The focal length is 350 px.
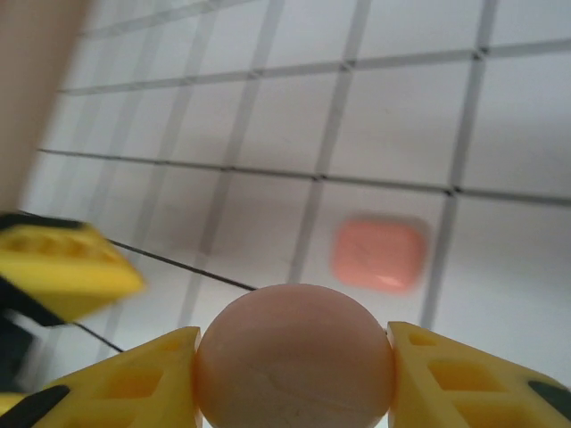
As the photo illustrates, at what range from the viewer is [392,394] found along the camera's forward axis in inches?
3.18

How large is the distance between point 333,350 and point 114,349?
0.358 m

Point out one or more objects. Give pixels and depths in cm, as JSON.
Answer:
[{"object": "coral pod", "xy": [379, 254], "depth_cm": 22.3}, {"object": "pale pink round pod", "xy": [294, 358], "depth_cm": 7.2}]

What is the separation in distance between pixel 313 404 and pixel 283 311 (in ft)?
0.064

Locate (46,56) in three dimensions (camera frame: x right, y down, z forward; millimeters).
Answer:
(-410, -277, 600)

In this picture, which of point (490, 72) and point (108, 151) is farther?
point (108, 151)

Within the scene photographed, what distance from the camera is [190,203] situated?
352 mm

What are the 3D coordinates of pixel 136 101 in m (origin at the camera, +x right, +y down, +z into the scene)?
(-0.191, -0.149, 0.449)

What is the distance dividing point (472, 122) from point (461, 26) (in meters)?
0.077

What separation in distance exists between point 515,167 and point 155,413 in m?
0.233

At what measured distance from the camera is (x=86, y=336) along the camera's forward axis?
0.387 m

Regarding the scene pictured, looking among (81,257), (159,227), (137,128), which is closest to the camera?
(81,257)

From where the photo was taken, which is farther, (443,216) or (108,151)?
(108,151)

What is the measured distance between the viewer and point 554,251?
0.194 m

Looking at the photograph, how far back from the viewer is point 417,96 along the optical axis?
0.841 ft

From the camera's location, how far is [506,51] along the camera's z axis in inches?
9.14

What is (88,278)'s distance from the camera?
148 mm

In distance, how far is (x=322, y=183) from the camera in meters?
0.280
